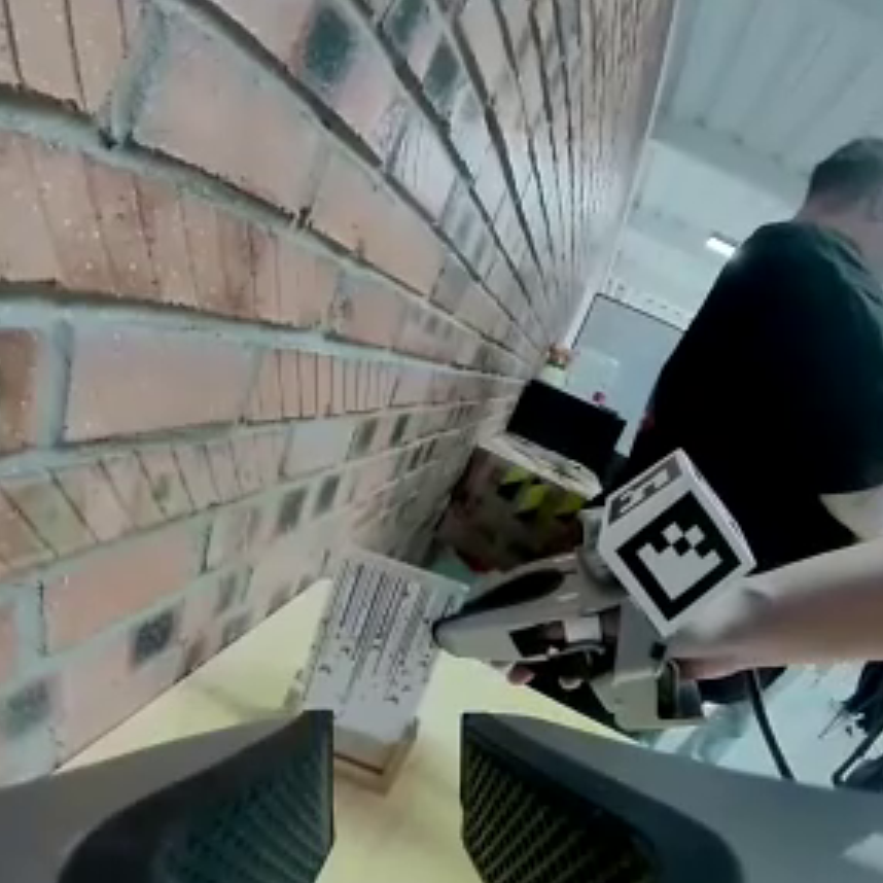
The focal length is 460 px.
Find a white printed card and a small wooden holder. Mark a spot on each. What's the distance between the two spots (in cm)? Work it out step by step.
White printed card: at (378, 637), depth ≈ 32.0 cm
Small wooden holder: at (375, 742), depth ≈ 33.1 cm
Offset in the image plane ≈ 8.9 cm
Depth offset = 33.1 - 32.0 = 1.1 cm
Total distance = sqrt(offset in the image plane^2 + depth offset^2) = sqrt(8.9^2 + 1.1^2) = 9.0 cm
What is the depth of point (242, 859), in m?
0.066
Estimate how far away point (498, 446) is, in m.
1.373
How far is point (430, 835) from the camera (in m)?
0.308
